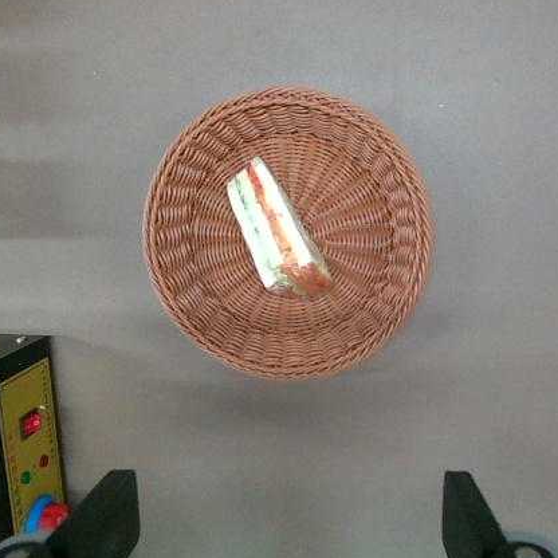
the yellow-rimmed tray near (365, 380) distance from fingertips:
not visible
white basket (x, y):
not in frame
